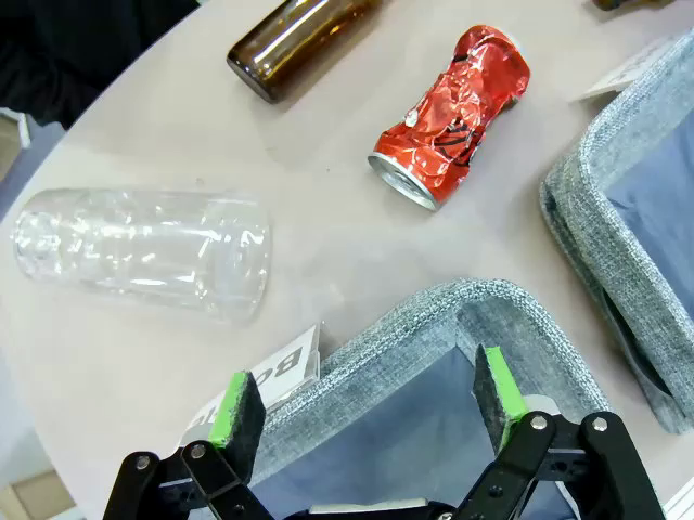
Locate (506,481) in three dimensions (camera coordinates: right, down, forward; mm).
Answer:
(35, 47, 72)

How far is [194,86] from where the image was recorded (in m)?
0.29

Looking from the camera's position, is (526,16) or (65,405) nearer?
(526,16)

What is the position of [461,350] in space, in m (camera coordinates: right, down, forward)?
(0.071, 0.053, 0.234)

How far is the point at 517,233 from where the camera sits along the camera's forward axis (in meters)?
0.24

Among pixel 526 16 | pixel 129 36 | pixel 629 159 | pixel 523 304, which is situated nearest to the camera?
pixel 523 304

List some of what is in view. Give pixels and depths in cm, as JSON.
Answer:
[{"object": "red can", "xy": [452, 117], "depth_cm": 20.9}]

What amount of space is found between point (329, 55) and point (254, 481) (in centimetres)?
31.9

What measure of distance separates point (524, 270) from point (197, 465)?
22.1 cm

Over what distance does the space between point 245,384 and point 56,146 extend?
365mm

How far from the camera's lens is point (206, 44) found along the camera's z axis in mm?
294

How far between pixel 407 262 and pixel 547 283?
95mm

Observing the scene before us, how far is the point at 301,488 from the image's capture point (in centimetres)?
24.4

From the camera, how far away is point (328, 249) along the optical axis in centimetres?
26.0

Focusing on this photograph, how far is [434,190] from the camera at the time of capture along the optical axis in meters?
0.21

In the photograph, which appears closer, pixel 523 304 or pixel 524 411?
pixel 524 411

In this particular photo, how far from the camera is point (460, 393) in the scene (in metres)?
0.23

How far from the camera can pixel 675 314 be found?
13.4 centimetres
